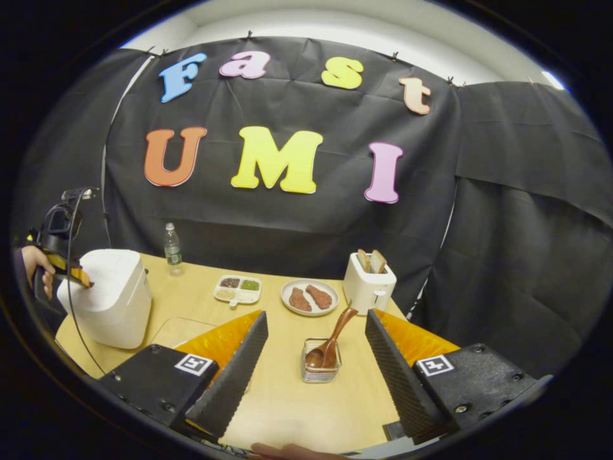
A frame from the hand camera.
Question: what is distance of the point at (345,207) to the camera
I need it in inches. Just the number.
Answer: 35.1

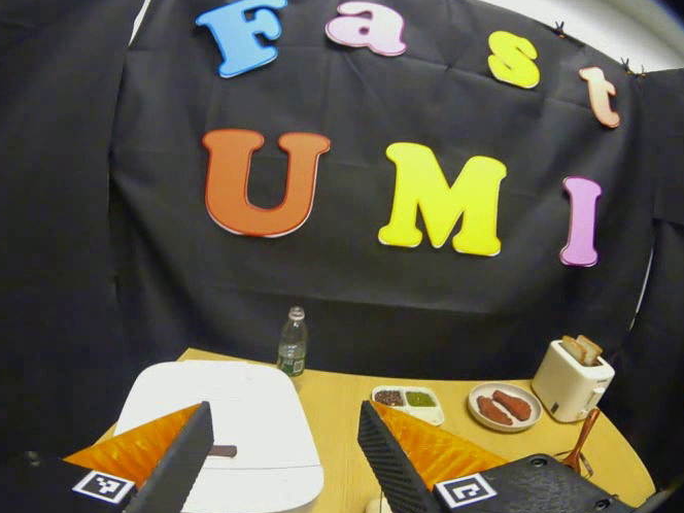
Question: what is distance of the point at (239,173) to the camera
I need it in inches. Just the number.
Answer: 28.1

